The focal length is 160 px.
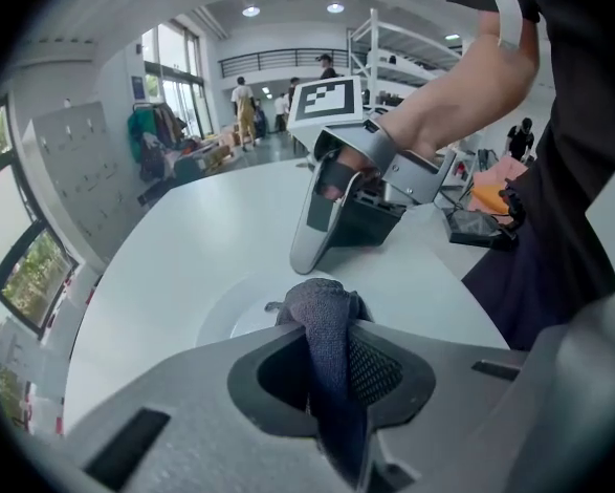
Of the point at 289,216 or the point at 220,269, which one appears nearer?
the point at 220,269

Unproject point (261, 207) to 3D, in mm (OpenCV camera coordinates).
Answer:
(-94, -79, 310)

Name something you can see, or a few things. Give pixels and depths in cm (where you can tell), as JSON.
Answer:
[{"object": "plate", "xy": [227, 314], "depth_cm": 15.2}, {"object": "cloth", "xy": [320, 302]}]

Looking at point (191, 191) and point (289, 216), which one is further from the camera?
point (191, 191)

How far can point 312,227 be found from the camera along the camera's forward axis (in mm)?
131

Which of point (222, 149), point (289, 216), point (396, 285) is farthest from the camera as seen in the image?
point (222, 149)

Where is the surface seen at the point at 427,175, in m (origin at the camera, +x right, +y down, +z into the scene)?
(0.102, -0.060, 0.106)

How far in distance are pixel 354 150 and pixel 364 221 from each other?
0.077 metres

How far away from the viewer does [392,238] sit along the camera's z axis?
0.206m

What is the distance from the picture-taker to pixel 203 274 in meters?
0.197

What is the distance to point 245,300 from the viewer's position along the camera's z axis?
162 millimetres

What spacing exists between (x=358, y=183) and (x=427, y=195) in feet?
0.205

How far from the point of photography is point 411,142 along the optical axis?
105 mm

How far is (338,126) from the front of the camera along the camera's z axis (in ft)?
0.336

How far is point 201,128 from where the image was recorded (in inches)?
152.61

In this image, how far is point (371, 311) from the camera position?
14.0 centimetres

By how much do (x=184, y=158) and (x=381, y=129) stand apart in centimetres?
298.7

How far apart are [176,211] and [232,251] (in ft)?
0.877
